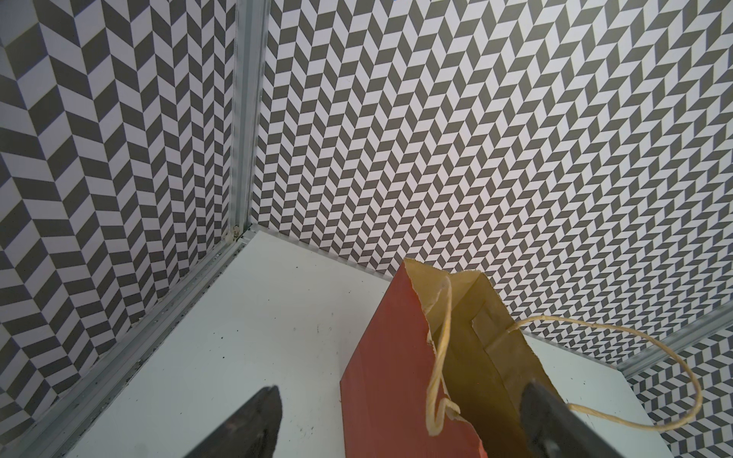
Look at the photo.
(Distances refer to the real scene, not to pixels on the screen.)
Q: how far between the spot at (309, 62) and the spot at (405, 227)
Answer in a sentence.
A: Going straight from the spot at (309, 62) to the spot at (405, 227) covers 12.7 inches.
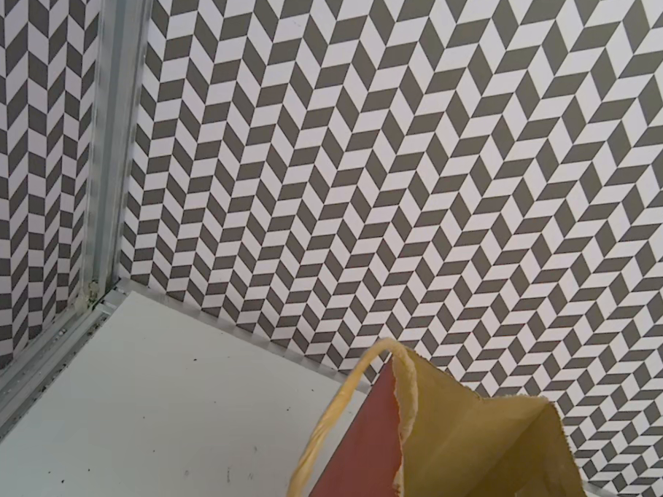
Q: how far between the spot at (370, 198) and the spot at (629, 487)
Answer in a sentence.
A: Going straight from the spot at (370, 198) to the spot at (629, 487) covers 20.4 inches.
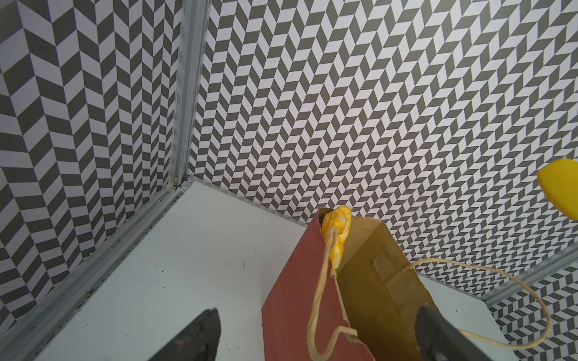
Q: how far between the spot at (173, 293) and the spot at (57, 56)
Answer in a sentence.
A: Going straight from the spot at (173, 293) to the spot at (57, 56) covers 12.9 inches.
